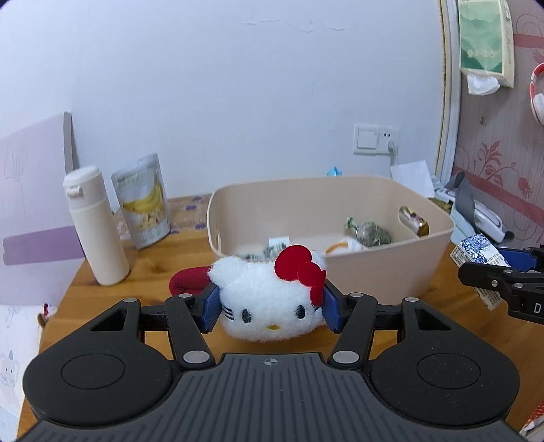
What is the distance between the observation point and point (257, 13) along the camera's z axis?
468mm

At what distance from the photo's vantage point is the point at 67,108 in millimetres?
450

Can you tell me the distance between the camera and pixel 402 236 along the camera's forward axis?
371mm

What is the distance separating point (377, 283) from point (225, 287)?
0.575 feet

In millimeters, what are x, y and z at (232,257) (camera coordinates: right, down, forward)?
(-22, 19, 140)

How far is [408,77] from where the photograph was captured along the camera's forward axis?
2.034ft

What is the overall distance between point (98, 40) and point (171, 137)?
35.3 cm

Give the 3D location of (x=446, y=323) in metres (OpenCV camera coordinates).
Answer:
(0.062, 0.035, 0.069)

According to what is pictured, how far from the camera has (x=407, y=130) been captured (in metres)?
0.707

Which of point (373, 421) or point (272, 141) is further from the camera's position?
point (272, 141)

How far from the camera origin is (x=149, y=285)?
1.119ft

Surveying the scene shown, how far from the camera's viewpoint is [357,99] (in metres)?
0.628

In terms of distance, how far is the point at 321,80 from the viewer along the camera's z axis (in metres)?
0.586

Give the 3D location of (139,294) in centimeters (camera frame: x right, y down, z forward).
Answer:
(-19.1, 10.4, 32.3)

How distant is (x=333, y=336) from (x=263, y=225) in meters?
0.207

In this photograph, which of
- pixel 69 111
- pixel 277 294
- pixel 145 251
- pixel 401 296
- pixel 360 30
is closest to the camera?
pixel 277 294

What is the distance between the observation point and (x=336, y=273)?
216 millimetres

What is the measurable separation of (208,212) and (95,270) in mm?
220

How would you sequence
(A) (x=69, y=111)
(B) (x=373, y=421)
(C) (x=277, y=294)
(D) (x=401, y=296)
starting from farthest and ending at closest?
(A) (x=69, y=111) > (D) (x=401, y=296) > (C) (x=277, y=294) > (B) (x=373, y=421)

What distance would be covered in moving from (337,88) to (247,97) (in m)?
0.247

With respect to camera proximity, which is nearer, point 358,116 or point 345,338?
point 345,338

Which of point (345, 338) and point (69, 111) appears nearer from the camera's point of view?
point (345, 338)

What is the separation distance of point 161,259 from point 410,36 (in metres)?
0.921
